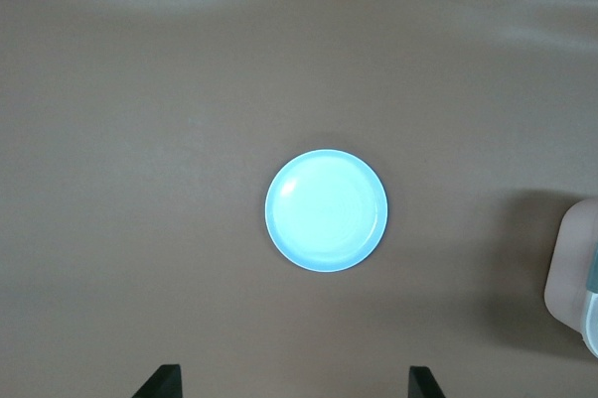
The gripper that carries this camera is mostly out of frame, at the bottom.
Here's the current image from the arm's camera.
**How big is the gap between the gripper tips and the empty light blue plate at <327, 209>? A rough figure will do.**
45 cm

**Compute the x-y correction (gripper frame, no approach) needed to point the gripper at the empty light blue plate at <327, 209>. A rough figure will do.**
right: 2 cm, up: 7 cm

